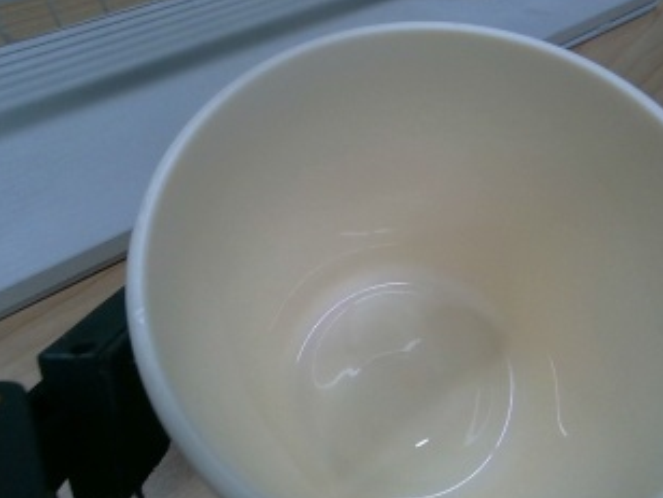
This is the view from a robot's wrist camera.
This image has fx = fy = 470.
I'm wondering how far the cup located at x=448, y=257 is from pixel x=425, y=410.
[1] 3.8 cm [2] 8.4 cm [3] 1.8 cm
1

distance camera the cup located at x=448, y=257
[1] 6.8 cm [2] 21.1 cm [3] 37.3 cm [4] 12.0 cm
4

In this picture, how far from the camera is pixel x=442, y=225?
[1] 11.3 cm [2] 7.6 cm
1

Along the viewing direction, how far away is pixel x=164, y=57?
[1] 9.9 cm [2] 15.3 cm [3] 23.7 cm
3

